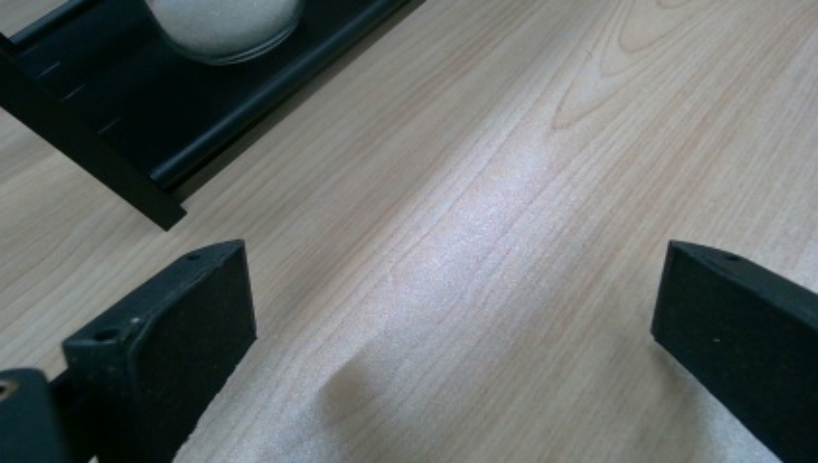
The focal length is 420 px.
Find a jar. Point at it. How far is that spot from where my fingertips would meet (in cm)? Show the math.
Where the fingertips would meet: pixel (444, 259), depth ≈ 11.4 cm
Jar: pixel (220, 31), depth ≈ 16.8 cm
Ahead = object depth - fingertip depth = 16.8 - 11.4 = 5.4 cm
Right of the fingertips ≈ -8.6 cm
Down from the fingertips ≈ -8.8 cm
Total distance = √(ahead² + right² + down²) = √(5.4² + (-8.6)² + (-8.8)²) = 13.4 cm
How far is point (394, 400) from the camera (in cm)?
10.4
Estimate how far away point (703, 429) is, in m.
0.087
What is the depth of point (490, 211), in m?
0.128
